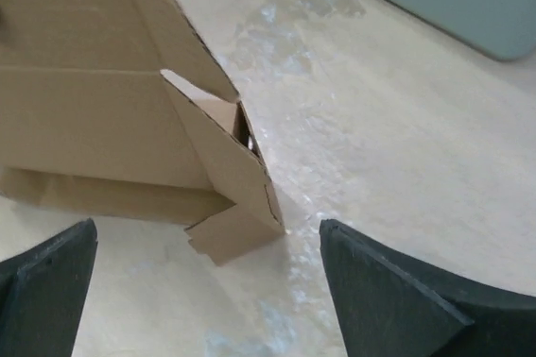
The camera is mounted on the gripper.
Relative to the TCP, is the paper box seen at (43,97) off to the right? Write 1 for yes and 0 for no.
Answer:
0
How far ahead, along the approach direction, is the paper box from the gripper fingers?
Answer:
5.7 centimetres.
